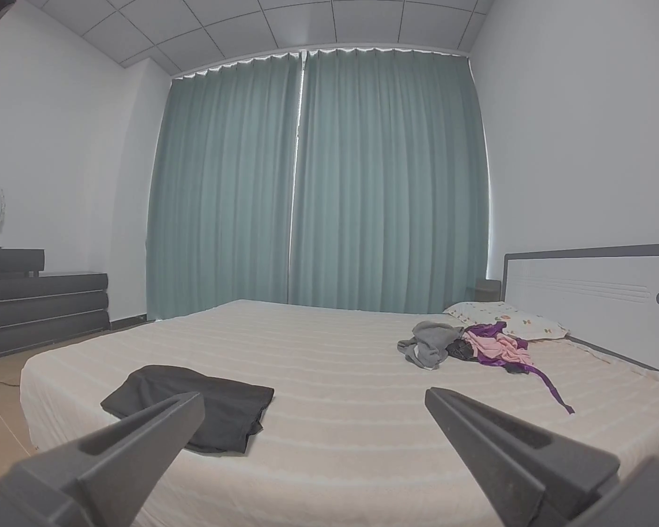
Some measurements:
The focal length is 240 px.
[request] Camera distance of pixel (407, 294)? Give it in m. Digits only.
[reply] 1.95
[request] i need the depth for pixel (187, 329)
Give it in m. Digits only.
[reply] 0.89
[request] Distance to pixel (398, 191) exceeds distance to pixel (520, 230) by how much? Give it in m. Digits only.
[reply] 0.51
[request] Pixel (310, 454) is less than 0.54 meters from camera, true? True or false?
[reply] true
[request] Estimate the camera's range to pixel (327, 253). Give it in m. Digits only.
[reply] 2.01
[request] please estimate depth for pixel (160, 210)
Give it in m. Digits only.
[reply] 2.19
